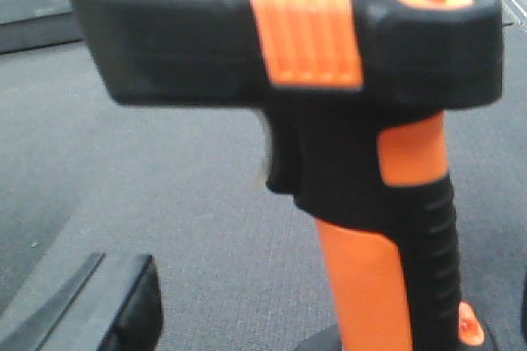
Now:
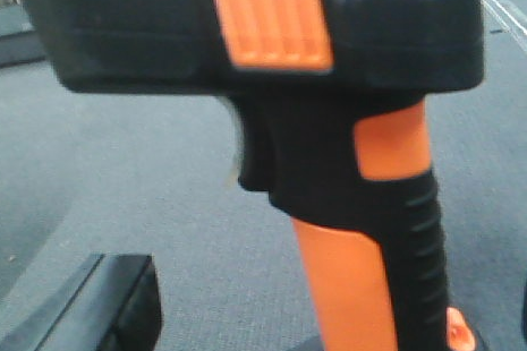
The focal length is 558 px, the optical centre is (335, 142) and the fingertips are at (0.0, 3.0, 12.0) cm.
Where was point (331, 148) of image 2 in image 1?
[355, 156]
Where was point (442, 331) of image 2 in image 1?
[454, 325]
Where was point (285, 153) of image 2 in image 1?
[312, 159]
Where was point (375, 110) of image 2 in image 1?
[398, 121]
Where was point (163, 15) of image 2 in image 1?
[210, 38]
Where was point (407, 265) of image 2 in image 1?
[423, 264]
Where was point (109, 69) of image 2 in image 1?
[159, 88]
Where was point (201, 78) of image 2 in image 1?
[241, 95]
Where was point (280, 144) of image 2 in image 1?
[308, 151]
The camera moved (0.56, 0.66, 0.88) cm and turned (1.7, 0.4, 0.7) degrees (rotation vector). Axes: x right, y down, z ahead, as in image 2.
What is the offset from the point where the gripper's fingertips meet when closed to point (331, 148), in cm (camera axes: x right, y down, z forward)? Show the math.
In image 1: (355, 156)
Lens distortion: small
With the camera's turn undone = (355, 156) rotated by (-1.7, -0.4, -0.7) degrees = (351, 172)
Disparity in y = 172 − 148 = 24 px
Pixels from centre = 172 − 142 = 30 px
Depth = (focal length × move down − pixels from centre × move ahead) / disparity = (558 × 0.66 − 30 × 0.88) / 24 = (368.28 − 26.4) / 24 = 341.88 / 24 = 14.2 cm
Right of the camera = (x − centre x) × depth / focal length = (331 − 335) × 14.2 / 558 = -0.1 cm
Down from the camera = (y − centre y) × depth / focal length = (148 − 142) × 14.2 / 558 = 0.2 cm
Offset = (right, down, depth) − fingertips = (-0.1, 0.2, 14.2) − (0.0, 3.0, 12.0) = (-0.1, -2.8, 2.2) cm
If I closed now, would that point be between the fingertips? no
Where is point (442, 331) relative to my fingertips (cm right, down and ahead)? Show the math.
In image 1: (454, 325)
Lens distortion: small
With the camera's turn undone = (454, 325) rotated by (-1.7, -0.4, -0.7) degrees = (453, 342)
Disparity in x = 453 − 442 = 11 px
Pixels from centre = 453 − 335 = 118 px
Depth = (focal length × move right − pixels from centre × move ahead) / disparity = (558 × 0.56 − 118 × 0.88) / 11 = (312.48 − 103.84) / 11 = 208.64 / 11 = 19.0 cm
Right of the camera = (x − centre x) × depth / focal length = (442 − 335) × 19.0 / 558 = 3.6 cm
Down from the camera = (y − centre y) × depth / focal length = (331 − 142) × 19.0 / 558 = 6.4 cm
Offset = (right, down, depth) − fingertips = (3.6, 6.4, 19.0) − (0.0, 3.0, 12.0) = (3.6, 3.4, 7.0) cm
If I closed now, would that point be between the fingertips? no
